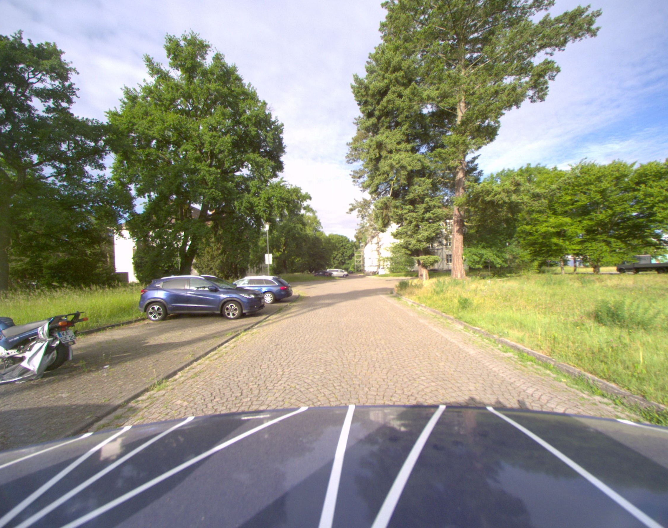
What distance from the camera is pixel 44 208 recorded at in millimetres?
17274

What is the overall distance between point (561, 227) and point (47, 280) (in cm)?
4693

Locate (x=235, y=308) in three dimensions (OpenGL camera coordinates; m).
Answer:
(-3.40, -1.58, -9.63)

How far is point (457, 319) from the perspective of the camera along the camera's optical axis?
773 centimetres

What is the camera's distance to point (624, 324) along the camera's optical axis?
4.88 meters

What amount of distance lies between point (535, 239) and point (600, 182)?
7.13m

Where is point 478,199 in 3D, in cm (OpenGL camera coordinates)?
(954, 422, -1701)

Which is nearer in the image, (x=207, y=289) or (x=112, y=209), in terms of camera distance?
(x=207, y=289)

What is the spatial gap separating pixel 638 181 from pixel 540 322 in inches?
1029

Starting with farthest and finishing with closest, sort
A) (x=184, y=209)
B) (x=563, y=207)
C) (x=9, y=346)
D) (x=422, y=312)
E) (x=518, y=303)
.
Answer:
(x=184, y=209) > (x=563, y=207) > (x=422, y=312) > (x=518, y=303) > (x=9, y=346)

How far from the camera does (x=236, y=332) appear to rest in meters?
8.18

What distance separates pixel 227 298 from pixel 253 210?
77.4ft

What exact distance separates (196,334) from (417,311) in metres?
7.94

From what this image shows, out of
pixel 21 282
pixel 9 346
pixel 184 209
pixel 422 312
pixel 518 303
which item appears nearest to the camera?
pixel 9 346

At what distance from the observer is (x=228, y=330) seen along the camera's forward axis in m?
8.73

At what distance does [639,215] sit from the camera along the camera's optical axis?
23.9 metres

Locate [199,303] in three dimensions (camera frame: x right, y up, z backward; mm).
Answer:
(-4626, -1381, -9637)

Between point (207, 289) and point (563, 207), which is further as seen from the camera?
point (563, 207)

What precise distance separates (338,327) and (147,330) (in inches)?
241

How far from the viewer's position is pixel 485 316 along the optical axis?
23.9 ft

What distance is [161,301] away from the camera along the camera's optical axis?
969cm

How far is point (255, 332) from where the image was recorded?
8.31 meters

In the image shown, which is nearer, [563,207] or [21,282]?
[563,207]
